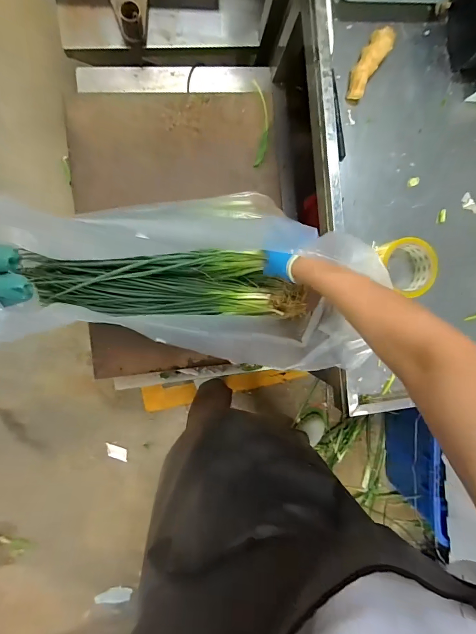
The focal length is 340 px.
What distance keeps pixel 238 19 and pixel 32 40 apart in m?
0.768

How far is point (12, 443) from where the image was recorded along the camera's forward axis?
1304 millimetres

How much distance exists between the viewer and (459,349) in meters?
0.303

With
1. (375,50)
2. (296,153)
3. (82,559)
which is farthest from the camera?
(82,559)

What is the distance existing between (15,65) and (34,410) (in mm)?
1242

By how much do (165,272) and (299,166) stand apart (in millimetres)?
482

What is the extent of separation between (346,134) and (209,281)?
1.131 ft

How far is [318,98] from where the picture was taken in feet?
1.802

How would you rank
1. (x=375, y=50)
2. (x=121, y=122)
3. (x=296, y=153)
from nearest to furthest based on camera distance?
(x=375, y=50) → (x=121, y=122) → (x=296, y=153)

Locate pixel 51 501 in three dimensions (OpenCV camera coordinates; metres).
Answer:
(-0.711, 0.704, 1.295)

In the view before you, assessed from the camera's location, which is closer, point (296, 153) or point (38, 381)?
point (296, 153)

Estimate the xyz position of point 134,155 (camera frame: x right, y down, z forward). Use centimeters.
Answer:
(-22.5, -35.3, 74.0)

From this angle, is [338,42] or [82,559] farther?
[82,559]

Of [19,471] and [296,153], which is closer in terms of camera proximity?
[296,153]

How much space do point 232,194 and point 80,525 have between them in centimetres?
134.3

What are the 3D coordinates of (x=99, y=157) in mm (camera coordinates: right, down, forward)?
(-297, -341, 726)

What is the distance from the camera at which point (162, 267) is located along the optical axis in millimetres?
618

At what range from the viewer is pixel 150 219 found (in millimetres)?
645

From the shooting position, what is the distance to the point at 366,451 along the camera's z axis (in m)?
1.475

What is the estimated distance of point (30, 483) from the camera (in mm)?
1301

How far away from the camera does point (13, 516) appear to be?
1285 mm

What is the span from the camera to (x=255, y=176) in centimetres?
77.9

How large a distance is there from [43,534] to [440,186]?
1.670 meters
